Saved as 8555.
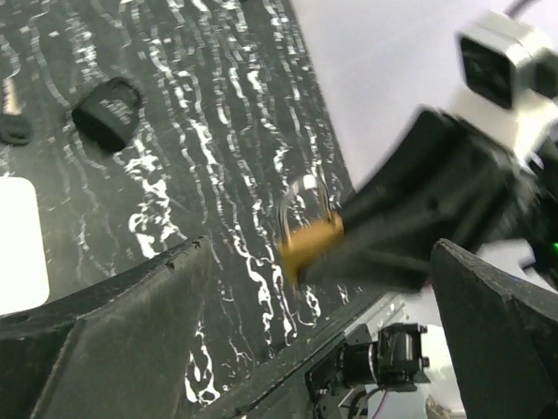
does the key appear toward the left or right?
Left.
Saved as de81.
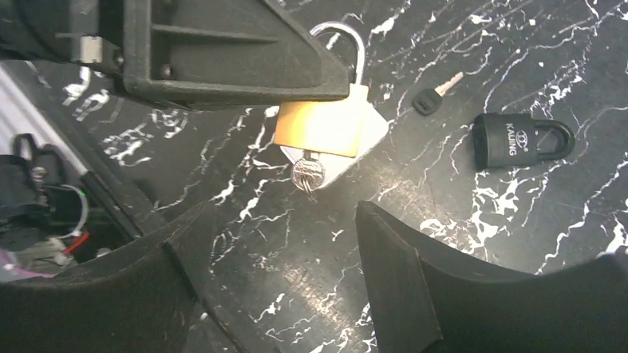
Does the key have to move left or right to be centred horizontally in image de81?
Left.
